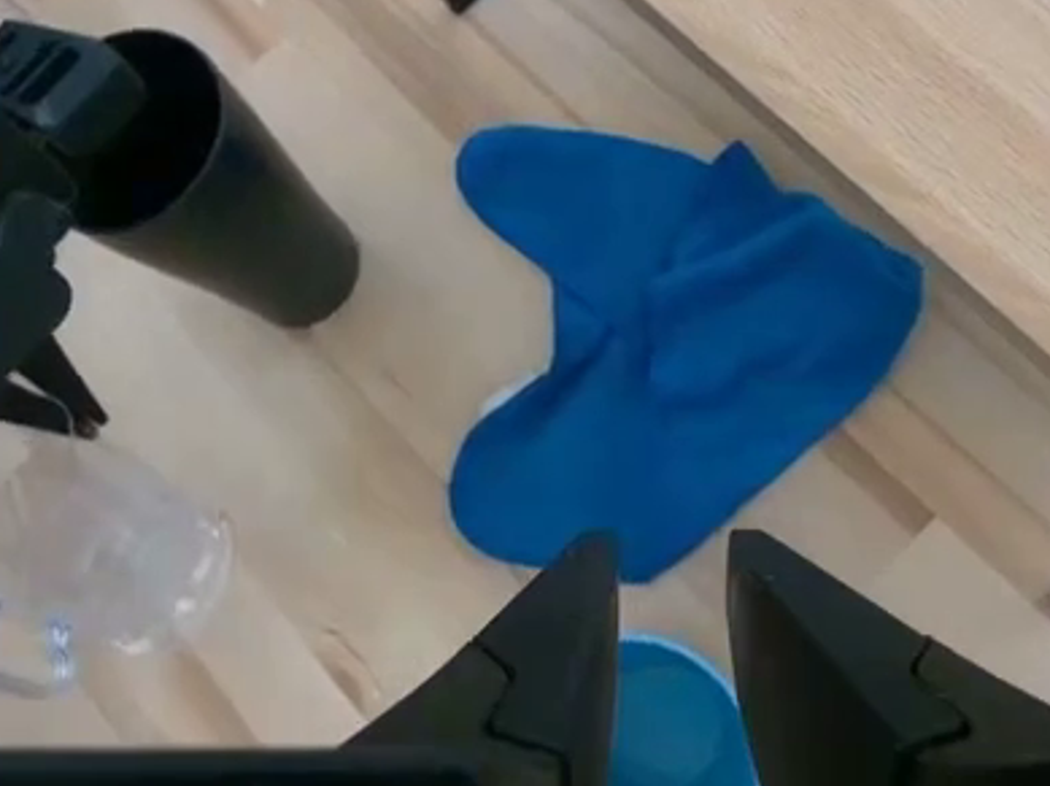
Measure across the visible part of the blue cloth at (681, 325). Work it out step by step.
Physical size ≈ 18.2 cm
Edges: (661, 571), (695, 159)
Apparent size = √((695 − 661)² + (571 − 159)²) = 413 px
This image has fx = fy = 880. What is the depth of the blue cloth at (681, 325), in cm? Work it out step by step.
Depth = focal length × physical size / apparent size = 880 × 18.2 / 413 = 38.8 cm
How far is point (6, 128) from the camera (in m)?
0.21
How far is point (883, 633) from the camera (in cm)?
7.7
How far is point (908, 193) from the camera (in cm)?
23.4
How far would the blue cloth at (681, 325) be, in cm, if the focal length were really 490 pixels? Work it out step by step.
Depth = focal length × physical size / apparent size = 490 × 18.2 / 413 = 21.6 cm
